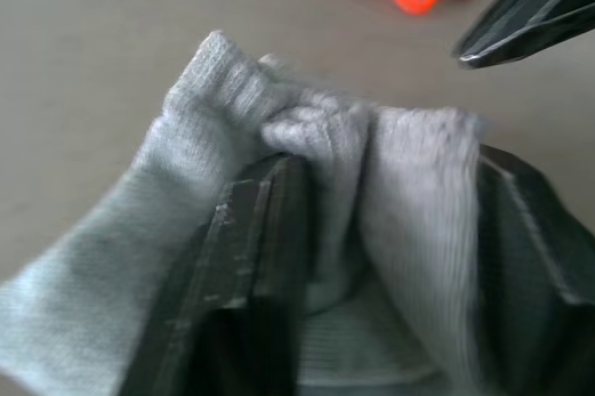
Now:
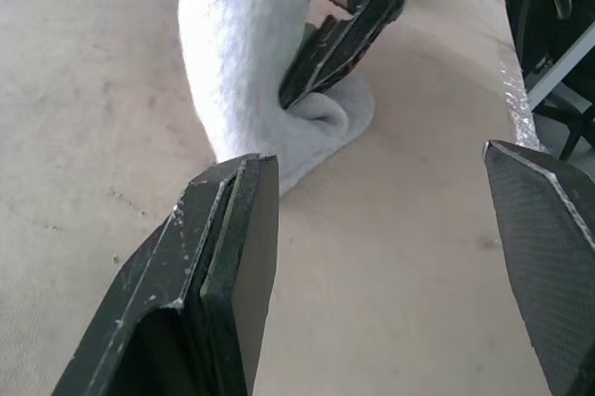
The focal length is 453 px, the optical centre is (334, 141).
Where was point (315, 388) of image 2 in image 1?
out of view
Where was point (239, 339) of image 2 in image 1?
on the gripper
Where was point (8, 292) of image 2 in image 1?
out of view
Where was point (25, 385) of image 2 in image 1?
out of view
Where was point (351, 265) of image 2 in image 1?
out of view
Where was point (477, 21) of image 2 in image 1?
out of view
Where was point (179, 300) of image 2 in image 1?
on the gripper
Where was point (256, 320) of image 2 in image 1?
on the gripper
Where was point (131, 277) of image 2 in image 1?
on the gripper
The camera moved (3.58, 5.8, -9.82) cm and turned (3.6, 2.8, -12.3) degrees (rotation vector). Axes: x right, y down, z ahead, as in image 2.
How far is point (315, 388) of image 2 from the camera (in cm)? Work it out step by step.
Same point in image 1: out of view, so can't triangulate
Depth ≈ 14.1 cm
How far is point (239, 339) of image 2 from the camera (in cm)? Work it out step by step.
Same point in image 1: it moves with the camera, so can't triangulate
Depth ≈ 6.0 cm
